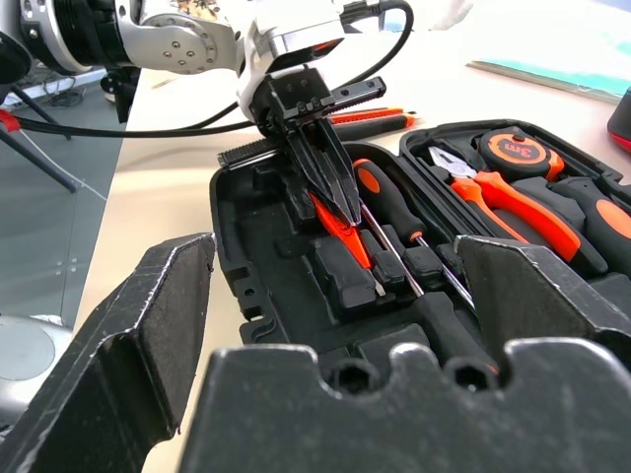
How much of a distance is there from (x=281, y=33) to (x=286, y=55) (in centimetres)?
1.2

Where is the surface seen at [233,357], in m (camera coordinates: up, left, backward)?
(-0.017, 0.011, -0.052)

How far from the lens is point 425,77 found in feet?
1.625

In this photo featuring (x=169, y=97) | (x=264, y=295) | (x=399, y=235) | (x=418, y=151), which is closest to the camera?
(x=264, y=295)

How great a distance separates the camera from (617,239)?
0.238 m

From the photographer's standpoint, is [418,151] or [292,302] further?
[418,151]

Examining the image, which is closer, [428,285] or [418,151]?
[428,285]

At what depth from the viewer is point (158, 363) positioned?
0.208ft

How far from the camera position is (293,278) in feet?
0.771

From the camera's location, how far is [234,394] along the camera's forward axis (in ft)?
0.153

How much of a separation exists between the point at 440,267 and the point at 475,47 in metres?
0.442

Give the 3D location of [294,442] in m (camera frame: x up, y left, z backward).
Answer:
(-0.022, 0.002, -0.041)

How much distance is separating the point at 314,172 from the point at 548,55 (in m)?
0.452

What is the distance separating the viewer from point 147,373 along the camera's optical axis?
62 mm

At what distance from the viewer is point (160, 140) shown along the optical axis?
13.94 inches

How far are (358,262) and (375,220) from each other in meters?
0.039

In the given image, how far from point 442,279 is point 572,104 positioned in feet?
1.194

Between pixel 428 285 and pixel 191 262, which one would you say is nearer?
pixel 191 262

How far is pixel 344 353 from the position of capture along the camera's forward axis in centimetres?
19.1

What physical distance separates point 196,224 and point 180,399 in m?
0.213

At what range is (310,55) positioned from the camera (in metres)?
0.230

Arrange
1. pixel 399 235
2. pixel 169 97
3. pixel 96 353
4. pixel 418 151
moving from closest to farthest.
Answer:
pixel 96 353, pixel 399 235, pixel 418 151, pixel 169 97

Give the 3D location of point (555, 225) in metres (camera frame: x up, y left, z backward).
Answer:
(0.006, -0.156, -0.247)
